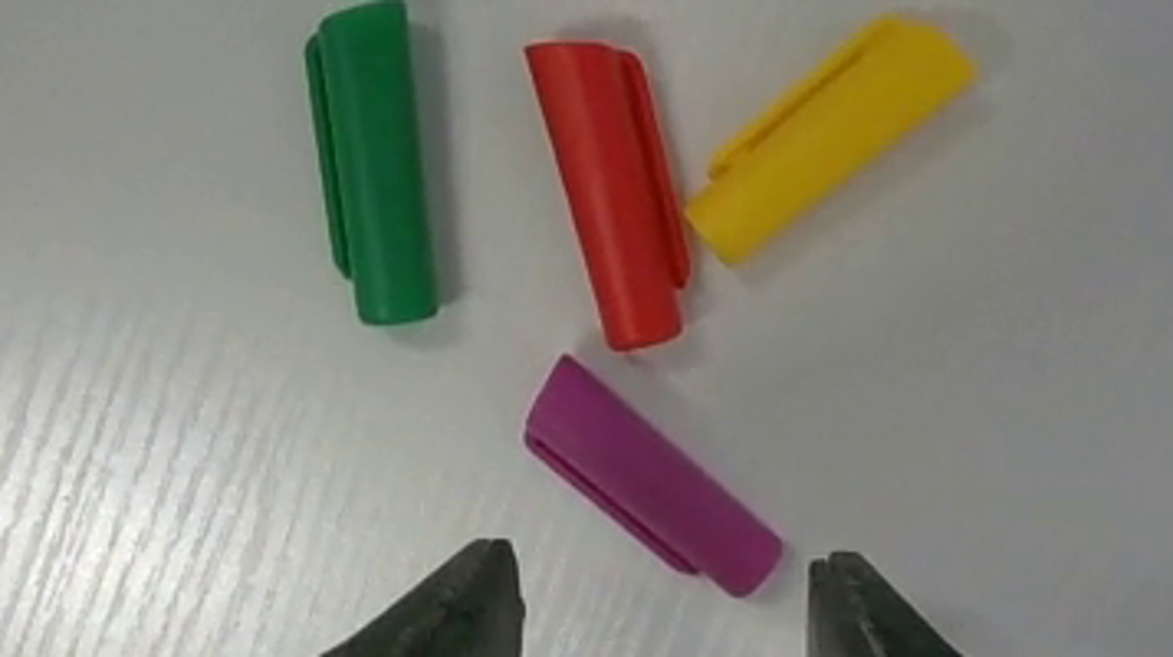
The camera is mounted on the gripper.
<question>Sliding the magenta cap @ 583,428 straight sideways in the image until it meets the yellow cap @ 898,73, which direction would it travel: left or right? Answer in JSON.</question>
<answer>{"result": "right"}</answer>
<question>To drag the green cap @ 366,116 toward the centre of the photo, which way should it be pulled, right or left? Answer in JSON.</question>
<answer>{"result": "right"}</answer>
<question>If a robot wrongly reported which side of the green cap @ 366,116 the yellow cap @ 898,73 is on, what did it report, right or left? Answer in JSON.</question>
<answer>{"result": "left"}</answer>
